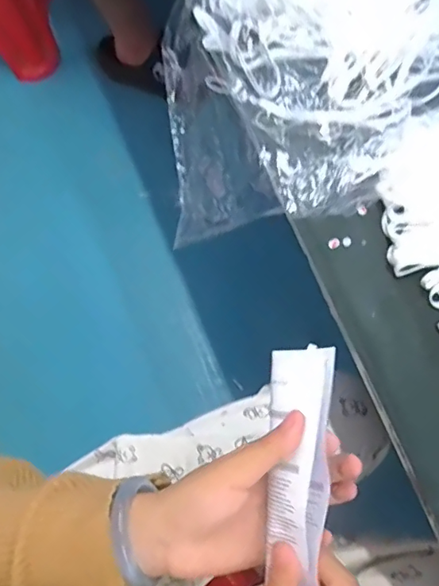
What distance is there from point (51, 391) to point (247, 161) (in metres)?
1.142

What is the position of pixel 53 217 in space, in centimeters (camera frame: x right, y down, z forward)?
(-46.0, -18.4, 149.6)

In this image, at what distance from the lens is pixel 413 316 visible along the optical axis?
14.35 inches

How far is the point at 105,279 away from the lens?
4.678 feet

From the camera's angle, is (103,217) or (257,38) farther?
(103,217)

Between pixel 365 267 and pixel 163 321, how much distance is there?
1.078 metres

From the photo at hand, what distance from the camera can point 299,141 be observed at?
1.340 ft

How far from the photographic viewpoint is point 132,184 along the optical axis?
145.5 centimetres

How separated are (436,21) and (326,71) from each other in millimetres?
88

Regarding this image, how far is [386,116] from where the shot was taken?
0.403 metres

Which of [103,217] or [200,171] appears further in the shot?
[103,217]

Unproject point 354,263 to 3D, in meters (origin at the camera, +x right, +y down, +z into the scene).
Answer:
(0.100, -0.016, 0.382)

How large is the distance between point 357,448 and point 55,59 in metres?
1.255

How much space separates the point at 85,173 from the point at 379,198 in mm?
1208

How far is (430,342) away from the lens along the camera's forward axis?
0.358 m

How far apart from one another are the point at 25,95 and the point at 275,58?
1.132 meters

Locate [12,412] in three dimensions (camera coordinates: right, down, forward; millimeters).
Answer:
(-573, 346, 1386)

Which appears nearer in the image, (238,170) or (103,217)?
(238,170)

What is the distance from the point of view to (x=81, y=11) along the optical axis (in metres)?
1.343

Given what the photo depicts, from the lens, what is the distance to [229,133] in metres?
0.438

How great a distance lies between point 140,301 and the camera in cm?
142.6
